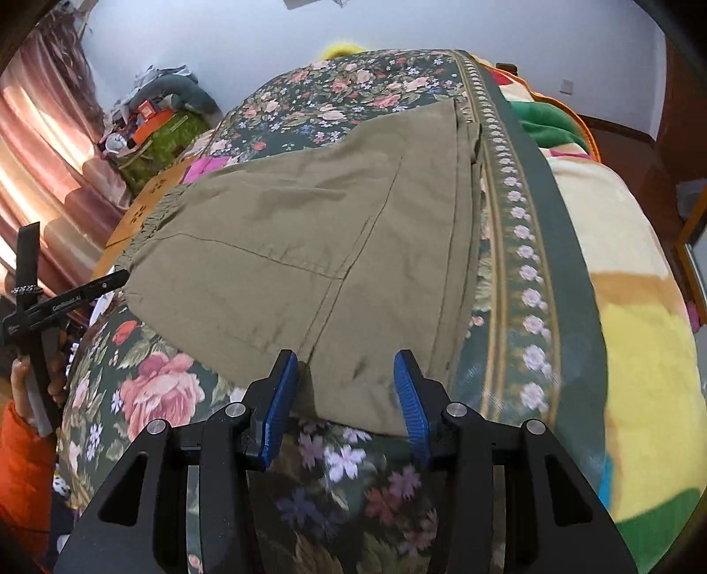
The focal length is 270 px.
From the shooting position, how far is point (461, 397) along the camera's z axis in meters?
0.11

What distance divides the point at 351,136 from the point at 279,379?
0.972 ft

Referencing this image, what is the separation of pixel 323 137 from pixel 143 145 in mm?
1490

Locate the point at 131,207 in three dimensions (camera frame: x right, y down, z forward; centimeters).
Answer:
(-78.3, -31.6, 74.3)

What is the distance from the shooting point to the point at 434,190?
20.1cm

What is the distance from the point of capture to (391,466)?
8.9 cm

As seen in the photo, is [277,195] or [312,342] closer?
[312,342]

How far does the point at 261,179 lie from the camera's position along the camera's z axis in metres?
0.27

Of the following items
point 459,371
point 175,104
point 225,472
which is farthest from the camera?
point 175,104

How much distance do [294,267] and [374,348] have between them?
7.8 centimetres

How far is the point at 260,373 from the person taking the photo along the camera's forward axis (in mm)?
125

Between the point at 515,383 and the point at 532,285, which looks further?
the point at 532,285

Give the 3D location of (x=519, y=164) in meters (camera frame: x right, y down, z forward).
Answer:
(0.154, -0.113, 0.185)

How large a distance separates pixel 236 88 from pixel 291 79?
1030 mm

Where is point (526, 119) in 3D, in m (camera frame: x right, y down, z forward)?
(0.230, -0.219, 0.234)

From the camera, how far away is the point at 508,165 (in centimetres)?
19.2

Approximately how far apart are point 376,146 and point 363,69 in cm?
43.5

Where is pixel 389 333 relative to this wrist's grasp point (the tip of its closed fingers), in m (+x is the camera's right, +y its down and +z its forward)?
(0.022, -0.016, 0.008)

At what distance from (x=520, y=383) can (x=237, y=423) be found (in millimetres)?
116

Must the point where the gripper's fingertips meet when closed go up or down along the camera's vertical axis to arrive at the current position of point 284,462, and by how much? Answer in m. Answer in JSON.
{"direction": "down", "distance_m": 0.032}

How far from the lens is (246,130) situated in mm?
582

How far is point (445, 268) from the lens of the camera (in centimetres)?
15.8

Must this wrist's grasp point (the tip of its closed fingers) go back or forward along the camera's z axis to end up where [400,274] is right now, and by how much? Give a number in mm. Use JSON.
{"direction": "forward", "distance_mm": 32}

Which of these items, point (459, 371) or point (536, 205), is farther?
point (536, 205)

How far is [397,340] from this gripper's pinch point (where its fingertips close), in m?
0.03

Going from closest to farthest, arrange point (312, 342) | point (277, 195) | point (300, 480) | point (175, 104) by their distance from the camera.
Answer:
point (300, 480)
point (312, 342)
point (277, 195)
point (175, 104)

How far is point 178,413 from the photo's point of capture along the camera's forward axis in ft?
0.35
